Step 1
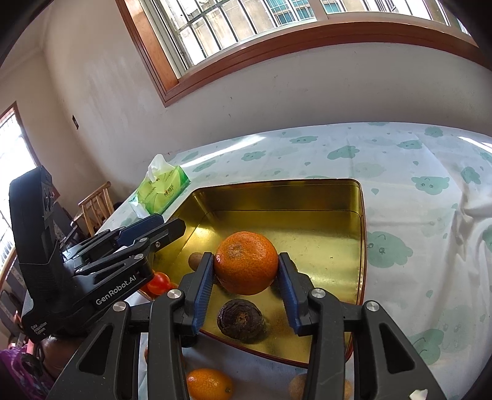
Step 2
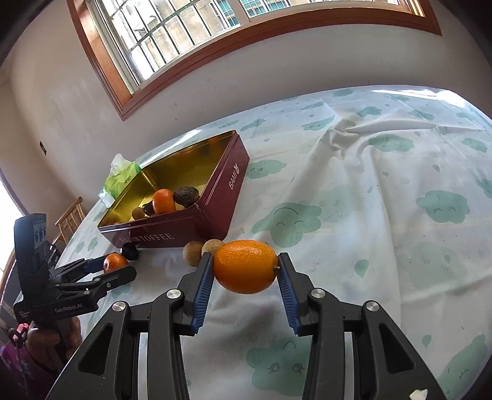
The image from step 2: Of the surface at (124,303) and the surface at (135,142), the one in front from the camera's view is the surface at (124,303).
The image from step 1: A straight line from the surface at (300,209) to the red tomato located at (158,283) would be 20 centimetres long.
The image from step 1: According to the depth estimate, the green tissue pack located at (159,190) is 38 centimetres from the camera.
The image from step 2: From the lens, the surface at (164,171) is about 36 centimetres away.
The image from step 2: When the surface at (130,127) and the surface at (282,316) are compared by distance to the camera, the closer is the surface at (282,316).
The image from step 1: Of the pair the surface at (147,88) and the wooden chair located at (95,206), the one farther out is the wooden chair located at (95,206).
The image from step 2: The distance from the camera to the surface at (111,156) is 103 centimetres.
